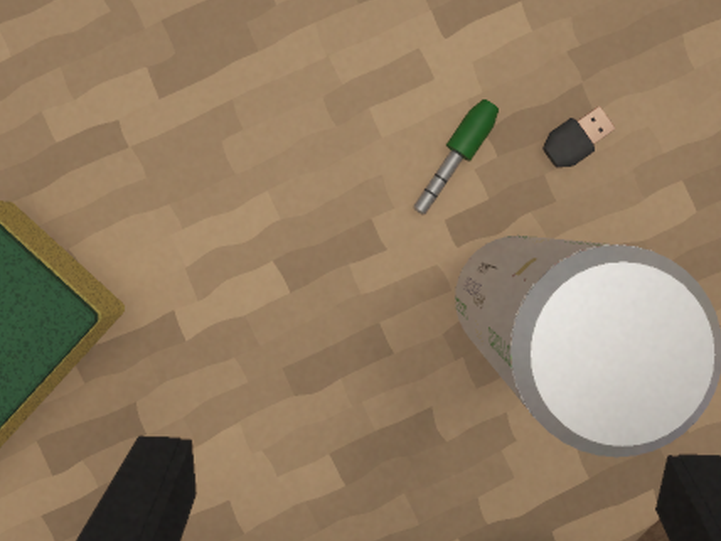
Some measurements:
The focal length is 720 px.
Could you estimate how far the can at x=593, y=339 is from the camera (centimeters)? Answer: Approx. 17.6 centimeters.
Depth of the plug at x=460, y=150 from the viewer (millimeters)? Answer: Approx. 294 millimeters.
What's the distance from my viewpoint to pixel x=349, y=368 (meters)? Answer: Approx. 0.314 meters.
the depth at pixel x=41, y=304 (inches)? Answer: Approx. 10.9 inches.
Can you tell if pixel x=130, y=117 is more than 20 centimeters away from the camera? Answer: Yes.
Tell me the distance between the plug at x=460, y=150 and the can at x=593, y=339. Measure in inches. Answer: Approx. 5.3 inches.
